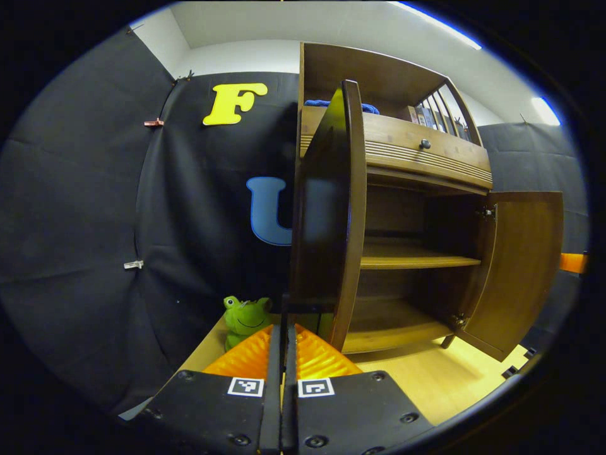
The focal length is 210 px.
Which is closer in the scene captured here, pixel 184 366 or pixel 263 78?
pixel 184 366

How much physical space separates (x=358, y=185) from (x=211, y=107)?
0.984m

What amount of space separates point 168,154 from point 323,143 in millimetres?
844

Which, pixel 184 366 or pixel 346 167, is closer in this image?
pixel 346 167

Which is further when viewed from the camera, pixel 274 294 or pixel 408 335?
pixel 274 294

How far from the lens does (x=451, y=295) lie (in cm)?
52.3

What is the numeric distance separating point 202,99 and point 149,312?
1211 mm

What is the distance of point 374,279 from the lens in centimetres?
79.1

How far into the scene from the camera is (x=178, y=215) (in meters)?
0.747

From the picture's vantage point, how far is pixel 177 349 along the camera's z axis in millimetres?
753

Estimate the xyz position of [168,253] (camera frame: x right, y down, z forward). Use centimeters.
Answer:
(-58.7, 12.7, 74.0)

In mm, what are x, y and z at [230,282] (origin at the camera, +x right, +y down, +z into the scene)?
(-324, 280, 834)

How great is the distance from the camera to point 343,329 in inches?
4.74

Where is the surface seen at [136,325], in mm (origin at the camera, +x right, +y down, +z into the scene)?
(-735, 504, 563)

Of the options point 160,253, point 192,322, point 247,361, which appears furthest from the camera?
point 192,322

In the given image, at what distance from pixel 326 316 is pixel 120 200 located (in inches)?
33.28

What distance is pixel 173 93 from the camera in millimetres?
649

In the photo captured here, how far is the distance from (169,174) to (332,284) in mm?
887

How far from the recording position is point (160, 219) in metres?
0.713

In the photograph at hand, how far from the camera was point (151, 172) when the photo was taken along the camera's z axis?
2.170 ft

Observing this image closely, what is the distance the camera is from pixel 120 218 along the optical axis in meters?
0.542

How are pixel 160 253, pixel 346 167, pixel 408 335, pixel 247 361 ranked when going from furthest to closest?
1. pixel 160 253
2. pixel 408 335
3. pixel 346 167
4. pixel 247 361

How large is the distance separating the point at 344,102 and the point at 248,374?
7.42 inches
